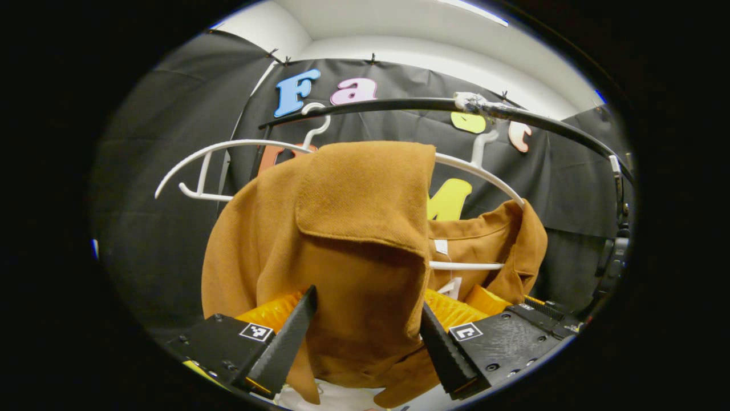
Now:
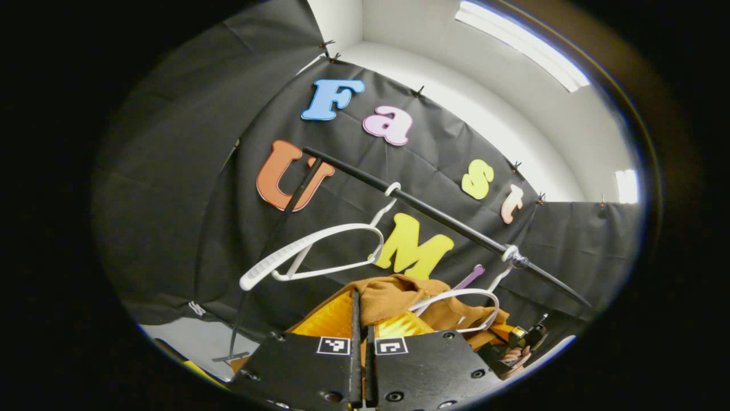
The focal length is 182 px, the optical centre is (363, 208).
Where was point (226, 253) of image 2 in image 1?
hidden
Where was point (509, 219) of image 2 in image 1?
[523, 147]
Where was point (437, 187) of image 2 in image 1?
[428, 131]
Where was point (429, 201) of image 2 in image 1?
hidden
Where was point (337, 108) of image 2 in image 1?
[303, 97]
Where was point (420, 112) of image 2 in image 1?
[381, 74]
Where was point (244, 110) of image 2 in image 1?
[224, 128]
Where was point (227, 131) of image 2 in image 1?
hidden
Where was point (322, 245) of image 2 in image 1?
hidden
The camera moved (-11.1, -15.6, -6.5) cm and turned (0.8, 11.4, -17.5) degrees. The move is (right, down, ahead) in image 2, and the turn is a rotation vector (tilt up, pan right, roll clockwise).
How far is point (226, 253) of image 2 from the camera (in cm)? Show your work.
Same point in image 1: hidden, so can't triangulate
Depth by eye ~ 65.8 cm
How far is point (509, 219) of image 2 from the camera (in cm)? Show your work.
Same point in image 1: (523, 147)
Lens distortion: too large to triangulate
Depth by eye ~ 76.4 cm
